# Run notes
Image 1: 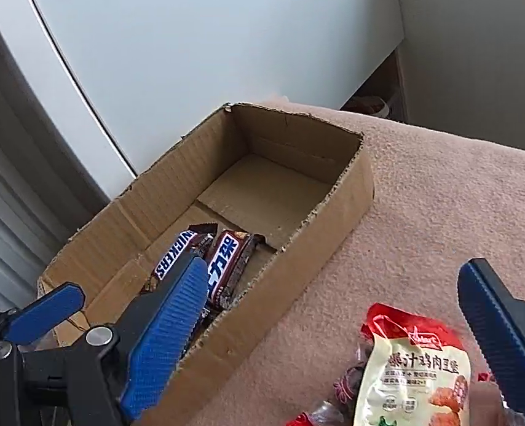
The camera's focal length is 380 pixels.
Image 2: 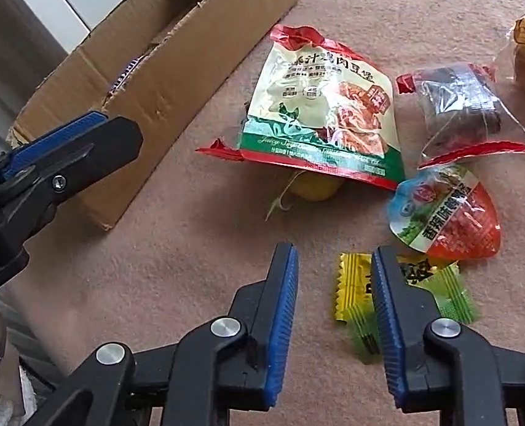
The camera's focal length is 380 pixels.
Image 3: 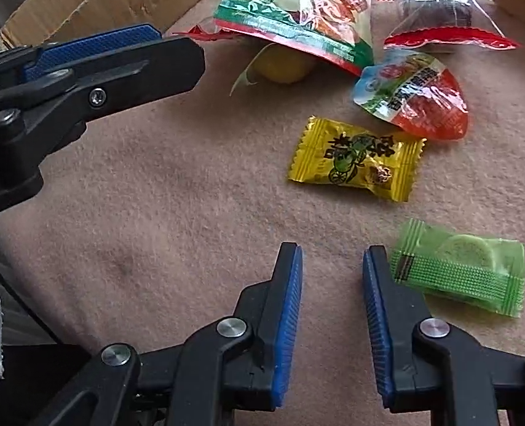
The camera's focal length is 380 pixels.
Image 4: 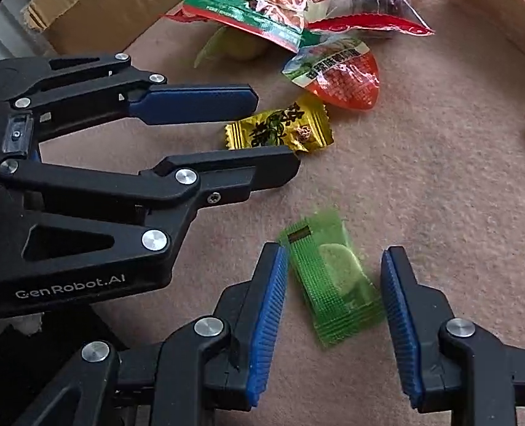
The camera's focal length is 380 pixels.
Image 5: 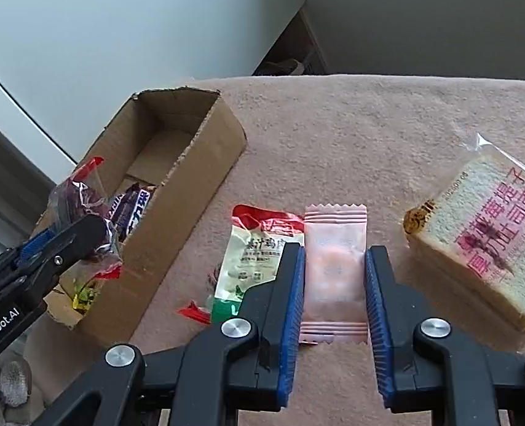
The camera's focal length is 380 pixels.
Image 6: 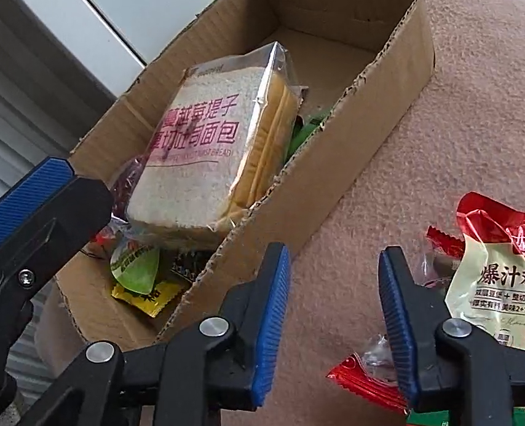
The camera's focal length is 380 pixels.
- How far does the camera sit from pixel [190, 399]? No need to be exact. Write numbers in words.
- Six centimetres
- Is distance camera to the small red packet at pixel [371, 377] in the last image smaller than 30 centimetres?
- Yep
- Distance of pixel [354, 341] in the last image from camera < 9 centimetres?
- Nope
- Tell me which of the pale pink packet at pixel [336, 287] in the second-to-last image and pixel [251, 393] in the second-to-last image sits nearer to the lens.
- Pixel [251, 393] in the second-to-last image
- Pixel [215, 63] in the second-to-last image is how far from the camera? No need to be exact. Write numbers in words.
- Sixty-two centimetres
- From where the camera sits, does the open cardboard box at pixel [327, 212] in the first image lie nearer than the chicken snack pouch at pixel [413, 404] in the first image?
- Nope
